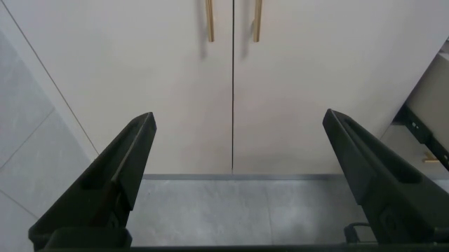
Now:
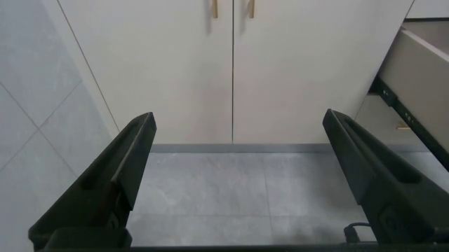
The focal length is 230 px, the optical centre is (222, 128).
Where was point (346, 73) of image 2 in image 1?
[367, 101]
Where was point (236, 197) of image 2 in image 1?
[236, 236]
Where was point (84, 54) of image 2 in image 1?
[53, 80]
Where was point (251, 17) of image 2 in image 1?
[255, 41]
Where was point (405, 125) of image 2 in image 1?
[431, 155]
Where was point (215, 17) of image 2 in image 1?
[211, 40]
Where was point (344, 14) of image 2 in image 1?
[371, 35]
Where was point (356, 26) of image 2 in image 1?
[385, 50]
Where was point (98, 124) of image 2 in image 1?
[76, 156]
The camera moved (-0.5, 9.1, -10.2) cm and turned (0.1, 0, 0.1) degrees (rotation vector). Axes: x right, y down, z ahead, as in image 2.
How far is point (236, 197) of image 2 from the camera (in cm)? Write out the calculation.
Same point in image 1: (236, 236)
Lens distortion: small
With the camera's turn undone = (236, 236) rotated by (-0.1, 0, -0.1) degrees = (236, 236)
Shift in y = 236 - 197 = 39 px
Pixels from centre = 236 - 128 = 108 px
Depth = (focal length · move down - pixels from centre · move ahead) / shift = (230 · 9.1 - 108 · (-10.2)) / 39 = (2093 - (-1101.6)) / 39 = 3194.6 / 39 = 81.9 cm
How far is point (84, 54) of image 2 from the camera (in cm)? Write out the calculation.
Same point in image 1: (53, 80)
Lens distortion: small
With the camera's turn undone = (53, 80) rotated by (-0.1, 0, -0.1) degrees = (53, 81)
Shift in x = 53 - 84 = -31 px
Pixels from centre = 53 - 222 = -169 px
Depth = (focal length · move right - pixels from centre · move ahead) / shift = (230 · (-0.5) - (-169) · (-10.2)) / (-31) = (-115 - 1723.8) / (-31) = -1838.8 / (-31) = 59.3 cm
